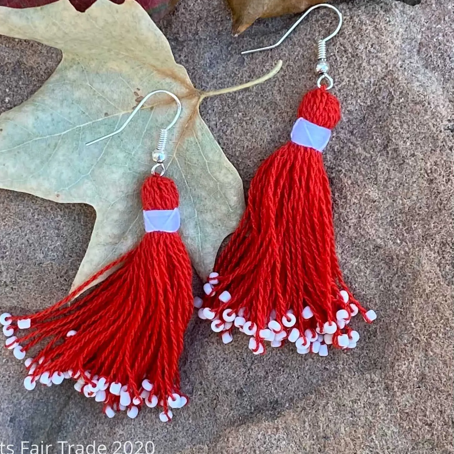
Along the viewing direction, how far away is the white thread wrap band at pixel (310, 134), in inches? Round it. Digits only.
7

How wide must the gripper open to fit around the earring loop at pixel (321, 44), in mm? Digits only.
20

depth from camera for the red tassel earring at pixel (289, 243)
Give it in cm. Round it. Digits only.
18

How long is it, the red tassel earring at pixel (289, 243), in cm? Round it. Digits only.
7

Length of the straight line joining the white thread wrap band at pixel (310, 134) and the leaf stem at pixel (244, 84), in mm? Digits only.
17

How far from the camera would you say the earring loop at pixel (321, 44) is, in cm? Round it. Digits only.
18

